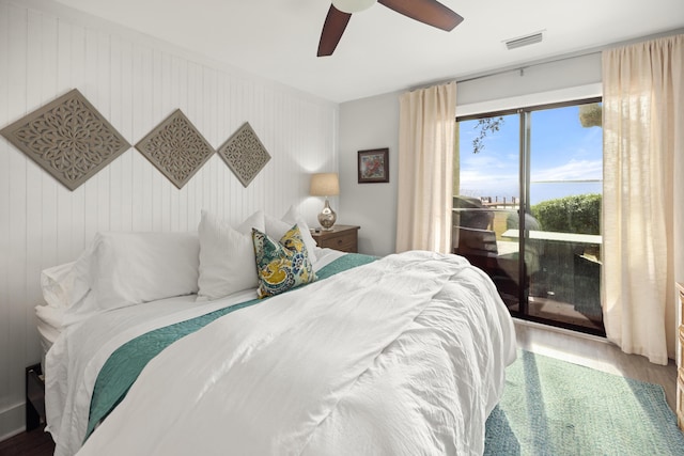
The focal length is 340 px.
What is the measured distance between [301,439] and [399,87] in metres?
3.63

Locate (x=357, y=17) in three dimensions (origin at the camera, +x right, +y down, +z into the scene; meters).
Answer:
(0.10, -1.41, 2.25)

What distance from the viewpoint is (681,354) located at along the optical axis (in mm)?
1858

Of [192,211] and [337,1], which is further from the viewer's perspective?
[192,211]

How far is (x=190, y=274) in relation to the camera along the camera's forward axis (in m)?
1.94

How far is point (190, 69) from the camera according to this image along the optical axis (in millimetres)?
2684

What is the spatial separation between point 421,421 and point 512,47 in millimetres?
2921

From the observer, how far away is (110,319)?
150 cm

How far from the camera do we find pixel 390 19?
2279mm

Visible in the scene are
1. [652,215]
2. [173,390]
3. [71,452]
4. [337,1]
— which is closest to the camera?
[173,390]

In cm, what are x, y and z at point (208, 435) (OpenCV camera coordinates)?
(-31, 49, 79)

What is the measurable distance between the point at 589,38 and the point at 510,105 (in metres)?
0.73

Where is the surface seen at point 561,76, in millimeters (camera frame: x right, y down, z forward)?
(1905, -1316, 2924)

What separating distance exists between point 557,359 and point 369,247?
218 centimetres

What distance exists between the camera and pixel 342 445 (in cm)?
74

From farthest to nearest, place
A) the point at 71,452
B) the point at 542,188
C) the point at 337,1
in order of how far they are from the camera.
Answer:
the point at 542,188 → the point at 337,1 → the point at 71,452

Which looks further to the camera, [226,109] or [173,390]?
[226,109]

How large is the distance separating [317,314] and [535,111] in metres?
3.04

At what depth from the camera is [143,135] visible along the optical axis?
2410 millimetres

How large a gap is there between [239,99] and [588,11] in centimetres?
270

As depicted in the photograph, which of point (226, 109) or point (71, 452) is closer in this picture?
point (71, 452)

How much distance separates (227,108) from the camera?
9.71ft

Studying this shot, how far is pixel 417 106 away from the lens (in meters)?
3.62
